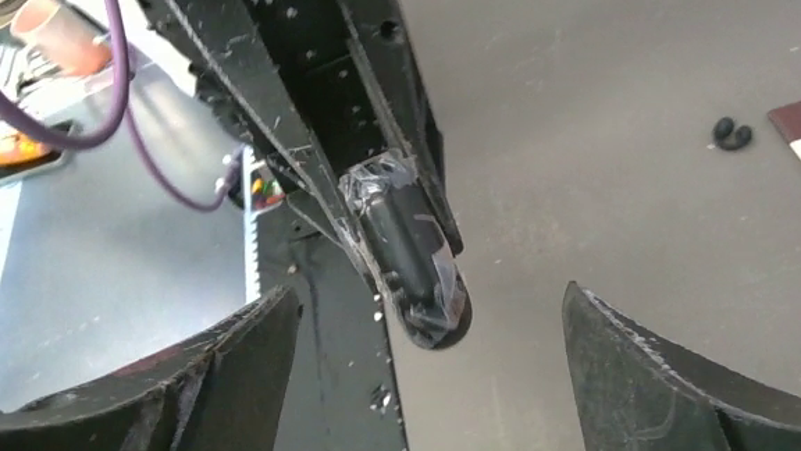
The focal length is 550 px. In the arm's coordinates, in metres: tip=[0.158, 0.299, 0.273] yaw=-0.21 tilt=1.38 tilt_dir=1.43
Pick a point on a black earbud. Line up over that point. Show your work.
Black earbud: at (727, 137)
Going straight down, the gripper lands at: (448, 315)
Gap right in the image ~ 0.150 m
Gap up in the image ~ 0.200 m
Image right, in the arm's axes = (cos(yaw), sin(yaw)) = (cos(-0.21), sin(-0.21)) = (0.978, -0.208)
Image up, in the arm's axes = (-sin(yaw), cos(yaw)) = (0.208, 0.978)
Move = gap right * image right + gap up * image up = 0.150 * (0.978, -0.208) + 0.200 * (0.208, 0.978) = (0.188, 0.164) m
New position = tip + move = (0.158, 0.299) + (0.188, 0.164) = (0.346, 0.463) m
Distance to move = sqrt(0.188**2 + 0.164**2) = 0.249 m
Lined up before the move (within 0.02 m)? 0.249 >= 0.02, so no
